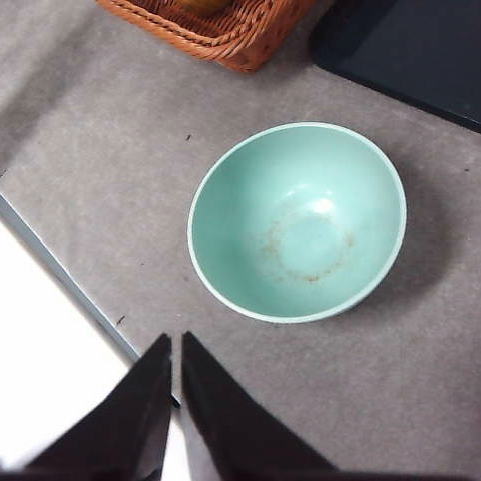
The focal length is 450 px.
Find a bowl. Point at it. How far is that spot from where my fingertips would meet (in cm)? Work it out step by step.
Where the fingertips would meet: pixel (177, 347), depth ≈ 12.3 cm
Bowl: pixel (299, 215), depth ≈ 30.9 cm
Forward = object depth - fingertip depth = 30.9 - 12.3 = 18.6 cm
Right of the fingertips ≈ 8.4 cm
Down from the fingertips ≈ -4.5 cm
Straight-line distance = sqrt(forward^2 + right^2 + down^2) = sqrt(18.6^2 + 8.4^2 + (-4.5)^2) = 20.9 cm
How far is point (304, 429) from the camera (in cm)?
26.3
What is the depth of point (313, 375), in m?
0.271
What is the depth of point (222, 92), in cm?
37.7
